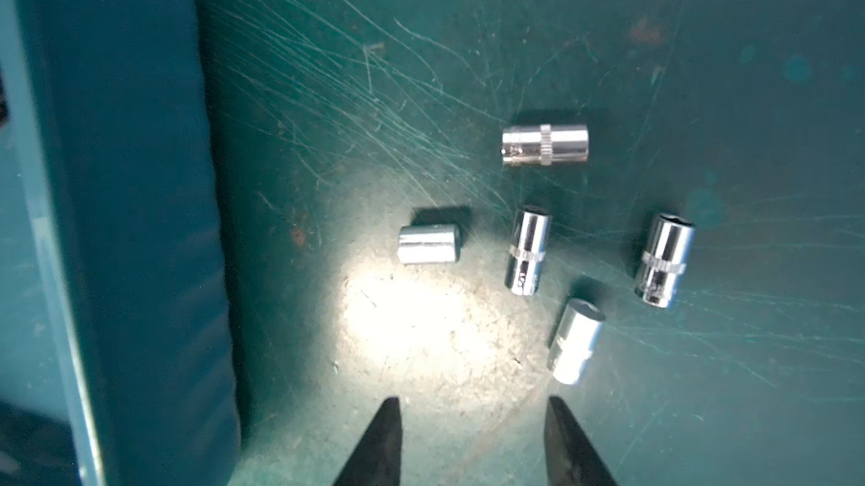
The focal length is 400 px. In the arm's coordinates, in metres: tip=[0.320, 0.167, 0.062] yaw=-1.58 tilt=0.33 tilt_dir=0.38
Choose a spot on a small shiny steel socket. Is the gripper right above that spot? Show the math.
Small shiny steel socket: at (669, 239)
Spot straight below the gripper: (483, 329)
Error right in the picture ≈ 0.058 m
Error up in the picture ≈ 0.037 m
Picture right, in the arm's axes = (cos(yaw), sin(yaw)) = (cos(-1.58), sin(-1.58)) = (-0.009, -1.000)
Picture up, in the arm's axes = (-sin(yaw), cos(yaw)) = (1.000, -0.009)
Move = error right · picture right + error up · picture up = 0.058 · (-0.009, -1.000) + 0.037 · (1.000, -0.009) = (0.036, -0.058) m
Goal = tip + move = (0.320, 0.167) + (0.036, -0.058) = (0.356, 0.109) m
Distance to move = √(0.036² + (-0.058)²) = 0.068 m
Lined up (within 0.02 m)? 0.068 ≥ 0.02, so no
